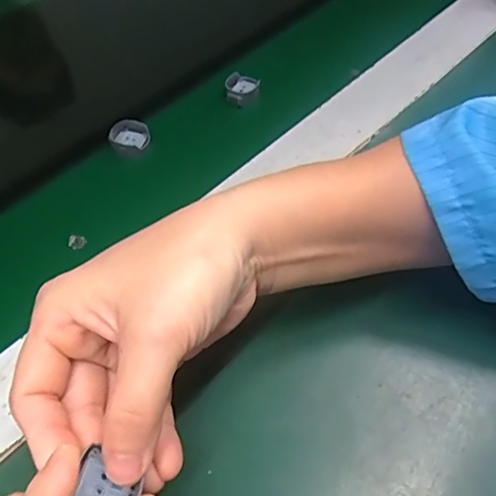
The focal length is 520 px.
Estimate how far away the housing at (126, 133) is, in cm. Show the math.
Edges: (108, 134), (150, 134)
Real size: about 3.0 cm
Size in pixels = 150 - 108 = 42 px
Depth = focal length * real size / size in pixels = 520 * 3.0 / 42 = 37.1 cm
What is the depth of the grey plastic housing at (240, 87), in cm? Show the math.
Edges: (224, 82), (257, 94)
Real size: about 2.8 cm
Size in pixels = sqrt((257 - 224)^2 + (94 - 82)^2) = 35 px
Depth = focal length * real size / size in pixels = 520 * 2.8 / 35 = 41.6 cm
